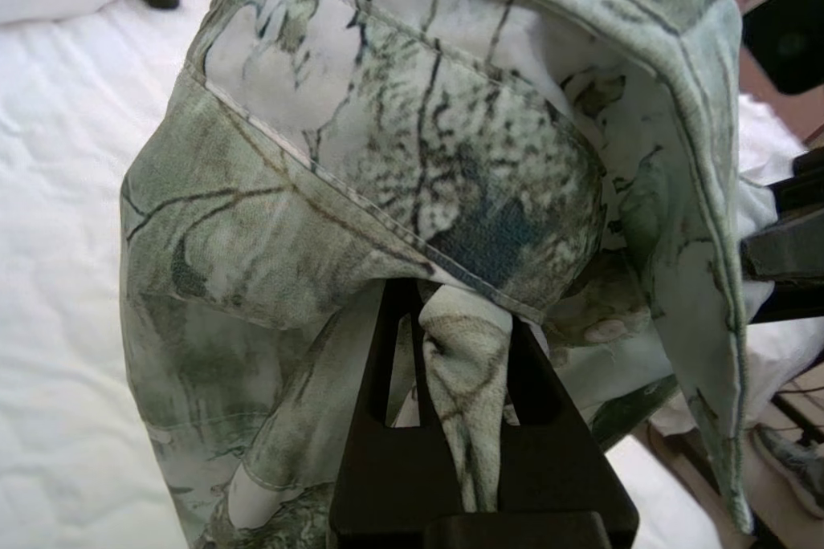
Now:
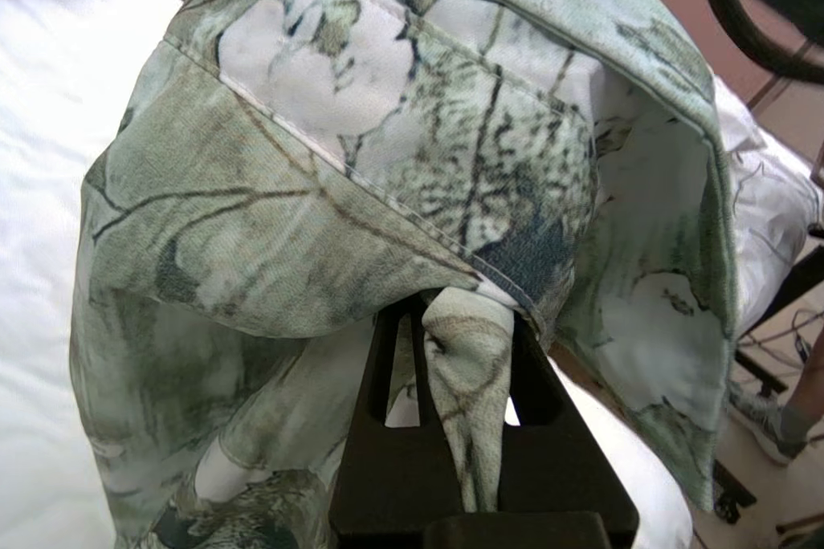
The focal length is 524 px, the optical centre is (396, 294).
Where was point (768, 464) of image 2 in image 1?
[804, 516]
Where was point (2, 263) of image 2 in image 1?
[91, 270]
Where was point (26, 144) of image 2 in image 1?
[114, 156]
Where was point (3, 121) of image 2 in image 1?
[95, 134]
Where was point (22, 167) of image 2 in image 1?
[111, 178]
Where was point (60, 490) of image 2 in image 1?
[136, 490]
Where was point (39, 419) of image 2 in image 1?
[119, 421]
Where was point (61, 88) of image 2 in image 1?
[147, 104]
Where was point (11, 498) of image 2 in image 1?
[94, 493]
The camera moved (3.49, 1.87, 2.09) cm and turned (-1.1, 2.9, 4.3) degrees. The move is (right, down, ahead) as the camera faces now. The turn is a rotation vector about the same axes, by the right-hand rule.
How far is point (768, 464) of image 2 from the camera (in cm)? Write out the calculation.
In image 1: (804, 516)
Lens distortion: small
Corrected for the turn = (804, 516) rotated by (1.1, -2.9, -4.3) degrees = (774, 467)
Shift in x = 774 − 768 = 6 px, too small to triangulate
Depth by eye ≈ 160.6 cm
